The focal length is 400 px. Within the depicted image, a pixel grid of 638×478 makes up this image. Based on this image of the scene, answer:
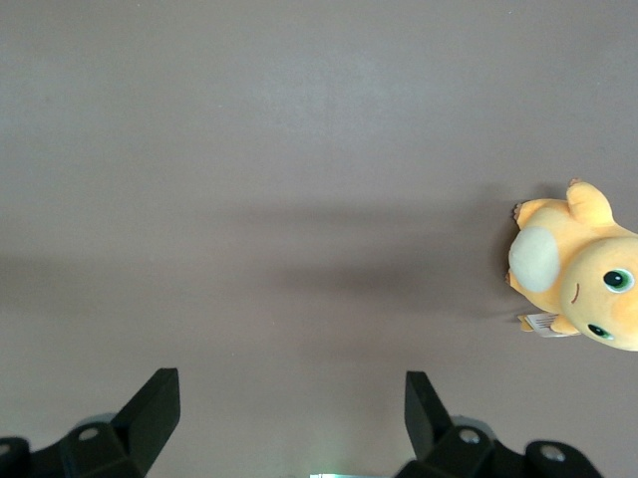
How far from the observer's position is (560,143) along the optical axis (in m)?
0.537

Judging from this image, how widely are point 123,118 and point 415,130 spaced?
0.399 meters

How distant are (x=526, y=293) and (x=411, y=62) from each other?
349 millimetres

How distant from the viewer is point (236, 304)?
615mm

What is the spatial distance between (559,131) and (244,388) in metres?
0.607

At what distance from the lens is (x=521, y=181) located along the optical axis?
55.1 centimetres

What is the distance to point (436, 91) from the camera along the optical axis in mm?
525

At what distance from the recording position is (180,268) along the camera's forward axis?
600 millimetres

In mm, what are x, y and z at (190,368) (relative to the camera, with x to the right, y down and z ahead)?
(-222, 221, 657)

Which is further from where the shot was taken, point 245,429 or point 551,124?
point 245,429

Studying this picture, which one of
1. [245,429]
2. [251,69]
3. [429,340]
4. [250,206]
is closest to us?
[251,69]

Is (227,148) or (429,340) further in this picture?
(429,340)

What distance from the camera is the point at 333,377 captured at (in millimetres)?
647

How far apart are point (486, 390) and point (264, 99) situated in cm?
56.5

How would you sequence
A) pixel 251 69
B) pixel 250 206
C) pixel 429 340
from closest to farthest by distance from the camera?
1. pixel 251 69
2. pixel 250 206
3. pixel 429 340

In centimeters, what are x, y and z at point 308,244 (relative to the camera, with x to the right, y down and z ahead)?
(-2.5, 1.2, 58.7)

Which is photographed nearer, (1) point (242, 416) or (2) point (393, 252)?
(2) point (393, 252)

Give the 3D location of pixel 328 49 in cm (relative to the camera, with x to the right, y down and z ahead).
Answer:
(0.4, -24.3, 51.5)

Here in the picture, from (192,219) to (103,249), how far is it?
0.480 ft

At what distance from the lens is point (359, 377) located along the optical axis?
0.646m

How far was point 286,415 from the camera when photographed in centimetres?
66.7

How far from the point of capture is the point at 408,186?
55.9 cm

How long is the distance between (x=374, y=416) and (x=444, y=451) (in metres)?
0.625
